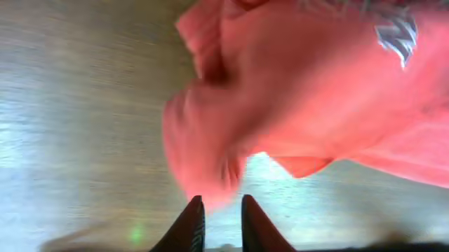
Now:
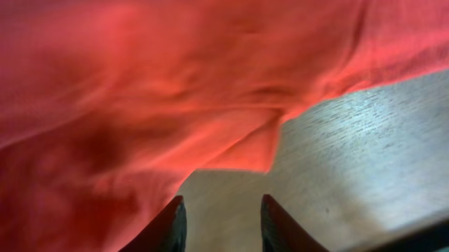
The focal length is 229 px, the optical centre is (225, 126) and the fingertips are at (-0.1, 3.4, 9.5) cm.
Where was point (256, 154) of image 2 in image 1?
[303, 167]
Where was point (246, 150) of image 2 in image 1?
[301, 162]
